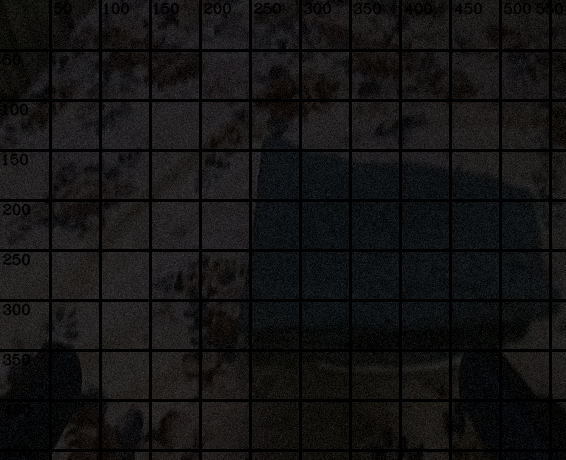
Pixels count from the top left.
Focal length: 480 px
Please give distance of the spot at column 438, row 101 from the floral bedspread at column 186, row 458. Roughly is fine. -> 75 cm
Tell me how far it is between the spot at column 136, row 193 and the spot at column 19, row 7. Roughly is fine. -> 125 cm
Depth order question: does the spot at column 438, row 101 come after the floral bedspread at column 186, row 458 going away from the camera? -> Yes
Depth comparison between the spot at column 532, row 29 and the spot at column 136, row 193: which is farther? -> The spot at column 532, row 29
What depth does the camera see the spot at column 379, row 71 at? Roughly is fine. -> 92 cm
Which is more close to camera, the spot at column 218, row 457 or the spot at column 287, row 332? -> The spot at column 287, row 332
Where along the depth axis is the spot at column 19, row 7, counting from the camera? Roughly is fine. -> 141 cm
